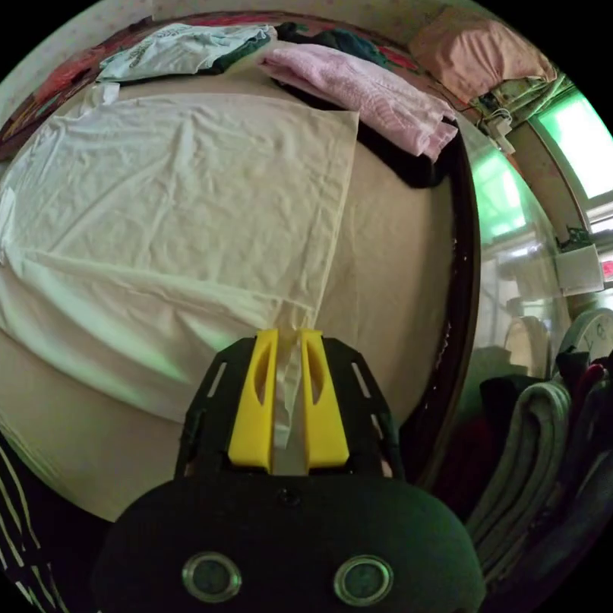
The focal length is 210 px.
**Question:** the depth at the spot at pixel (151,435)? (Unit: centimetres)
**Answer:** Roughly 14.7 centimetres.

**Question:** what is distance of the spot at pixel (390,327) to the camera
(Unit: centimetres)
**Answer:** Roughly 21.9 centimetres.

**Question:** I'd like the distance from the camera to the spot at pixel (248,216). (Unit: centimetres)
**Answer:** Roughly 20.1 centimetres.

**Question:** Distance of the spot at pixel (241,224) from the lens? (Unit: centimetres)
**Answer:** Roughly 19.8 centimetres.

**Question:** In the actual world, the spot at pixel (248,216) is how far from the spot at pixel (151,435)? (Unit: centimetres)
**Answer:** Roughly 24.0 centimetres.

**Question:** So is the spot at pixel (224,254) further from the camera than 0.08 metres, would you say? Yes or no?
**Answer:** Yes.

